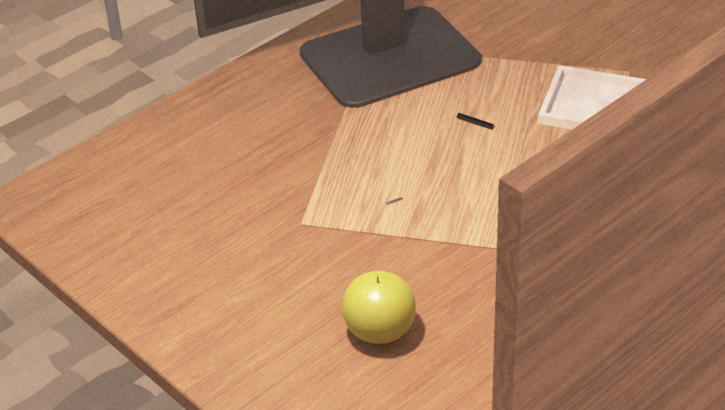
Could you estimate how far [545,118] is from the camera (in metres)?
1.90

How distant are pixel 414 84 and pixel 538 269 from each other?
100.8cm

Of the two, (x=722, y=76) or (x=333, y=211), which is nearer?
(x=722, y=76)

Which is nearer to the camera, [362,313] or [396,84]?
[362,313]

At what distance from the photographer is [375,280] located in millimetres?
1590

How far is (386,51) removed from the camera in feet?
6.67

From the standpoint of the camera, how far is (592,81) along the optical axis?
1.97 metres

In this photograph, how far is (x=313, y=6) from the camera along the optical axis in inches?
135.80

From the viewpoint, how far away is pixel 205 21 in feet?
6.08

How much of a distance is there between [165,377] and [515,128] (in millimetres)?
596

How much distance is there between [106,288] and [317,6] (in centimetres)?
184.4

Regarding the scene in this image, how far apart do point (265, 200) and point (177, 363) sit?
288mm

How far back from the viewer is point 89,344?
2.63m

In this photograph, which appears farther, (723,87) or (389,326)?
(389,326)

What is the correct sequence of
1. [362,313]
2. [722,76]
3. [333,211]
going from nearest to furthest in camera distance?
[722,76]
[362,313]
[333,211]

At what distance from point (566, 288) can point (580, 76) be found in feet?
3.23

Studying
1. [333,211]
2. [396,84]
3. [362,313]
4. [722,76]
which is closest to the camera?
[722,76]

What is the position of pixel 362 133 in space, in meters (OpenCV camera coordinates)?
(-0.001, -0.094, 1.908)

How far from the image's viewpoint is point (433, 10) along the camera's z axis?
2.11 m

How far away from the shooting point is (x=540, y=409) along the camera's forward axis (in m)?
1.09

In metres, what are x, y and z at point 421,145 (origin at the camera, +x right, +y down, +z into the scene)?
(0.076, -0.077, 1.884)

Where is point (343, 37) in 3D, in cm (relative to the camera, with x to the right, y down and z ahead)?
(-2.7, -23.9, 206.3)

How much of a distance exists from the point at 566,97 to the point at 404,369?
532 millimetres
